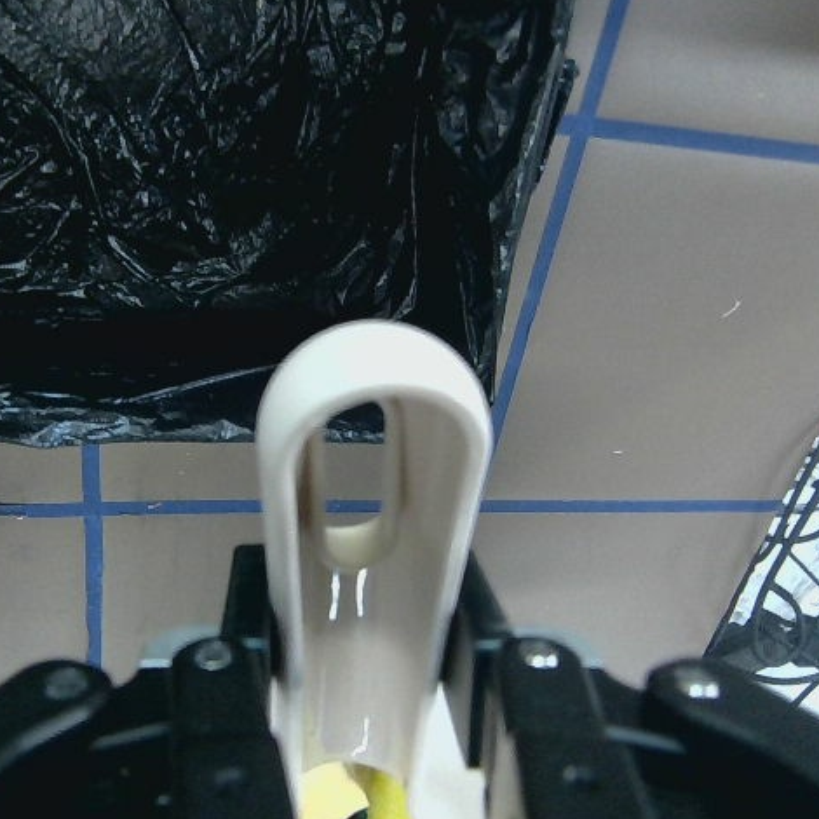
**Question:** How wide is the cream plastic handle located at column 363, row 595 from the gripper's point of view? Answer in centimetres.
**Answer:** 3.3

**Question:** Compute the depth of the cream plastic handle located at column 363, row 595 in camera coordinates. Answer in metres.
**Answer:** 0.157

